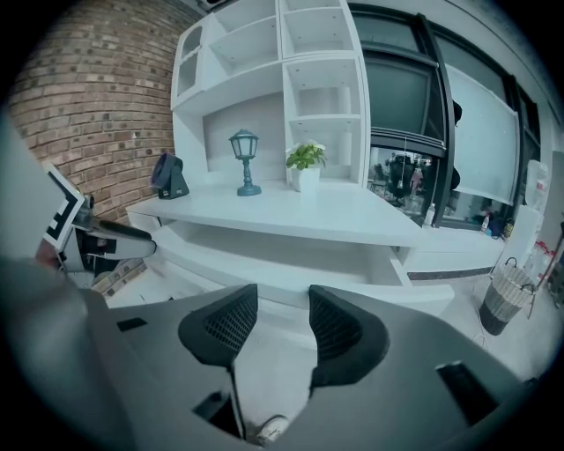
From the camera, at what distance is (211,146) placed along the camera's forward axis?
0.865 m

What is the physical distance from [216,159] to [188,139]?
0.830 ft

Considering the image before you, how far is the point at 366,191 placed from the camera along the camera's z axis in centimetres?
38.1

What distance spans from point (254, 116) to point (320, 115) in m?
0.536

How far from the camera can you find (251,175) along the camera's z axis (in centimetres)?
80.0

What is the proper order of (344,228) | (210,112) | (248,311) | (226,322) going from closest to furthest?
1. (226,322)
2. (248,311)
3. (344,228)
4. (210,112)

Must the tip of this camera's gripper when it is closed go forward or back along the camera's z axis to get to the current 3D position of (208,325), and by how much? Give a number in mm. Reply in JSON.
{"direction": "back", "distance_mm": 54}

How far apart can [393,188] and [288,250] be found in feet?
4.088

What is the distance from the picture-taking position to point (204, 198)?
0.380 m

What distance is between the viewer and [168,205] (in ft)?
1.101

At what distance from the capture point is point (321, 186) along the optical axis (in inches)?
17.58

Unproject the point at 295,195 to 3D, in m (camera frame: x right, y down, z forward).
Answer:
(0.032, -0.061, 0.336)

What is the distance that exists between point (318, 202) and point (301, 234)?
0.432ft

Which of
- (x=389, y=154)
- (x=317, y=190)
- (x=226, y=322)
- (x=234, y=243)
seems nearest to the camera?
(x=226, y=322)

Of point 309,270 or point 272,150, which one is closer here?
point 309,270

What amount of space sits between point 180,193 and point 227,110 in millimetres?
704

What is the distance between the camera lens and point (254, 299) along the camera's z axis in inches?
3.90

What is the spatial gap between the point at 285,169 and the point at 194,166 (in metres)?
0.626

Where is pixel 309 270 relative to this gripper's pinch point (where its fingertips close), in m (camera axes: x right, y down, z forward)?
(0.062, 0.052, 0.155)

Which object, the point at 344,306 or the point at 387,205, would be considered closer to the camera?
the point at 344,306

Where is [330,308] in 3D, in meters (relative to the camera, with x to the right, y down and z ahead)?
(0.031, 0.058, 0.076)

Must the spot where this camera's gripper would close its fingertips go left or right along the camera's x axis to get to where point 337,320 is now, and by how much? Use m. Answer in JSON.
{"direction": "right", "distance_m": 0.040}

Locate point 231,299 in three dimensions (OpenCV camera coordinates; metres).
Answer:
(-0.034, 0.052, 0.077)

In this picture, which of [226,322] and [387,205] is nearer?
[226,322]

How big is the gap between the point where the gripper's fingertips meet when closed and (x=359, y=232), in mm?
117

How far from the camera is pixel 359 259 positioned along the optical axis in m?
0.278

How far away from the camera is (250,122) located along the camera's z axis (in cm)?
73.6
